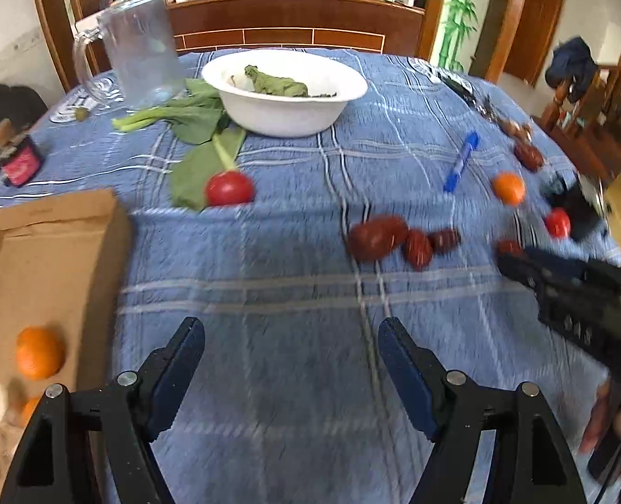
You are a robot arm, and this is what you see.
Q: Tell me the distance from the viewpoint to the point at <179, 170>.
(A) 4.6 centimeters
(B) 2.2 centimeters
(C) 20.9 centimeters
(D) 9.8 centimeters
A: (C) 20.9 centimeters
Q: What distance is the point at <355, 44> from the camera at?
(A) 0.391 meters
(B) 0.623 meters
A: (B) 0.623 meters
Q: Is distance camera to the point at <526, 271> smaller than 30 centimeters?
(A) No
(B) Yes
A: (B) Yes
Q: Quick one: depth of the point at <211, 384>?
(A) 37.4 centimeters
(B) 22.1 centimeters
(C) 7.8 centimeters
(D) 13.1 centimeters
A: (D) 13.1 centimeters
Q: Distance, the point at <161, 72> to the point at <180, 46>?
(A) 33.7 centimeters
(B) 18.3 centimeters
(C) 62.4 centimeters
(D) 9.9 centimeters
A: (C) 62.4 centimeters
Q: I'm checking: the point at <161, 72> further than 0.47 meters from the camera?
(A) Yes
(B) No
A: (B) No
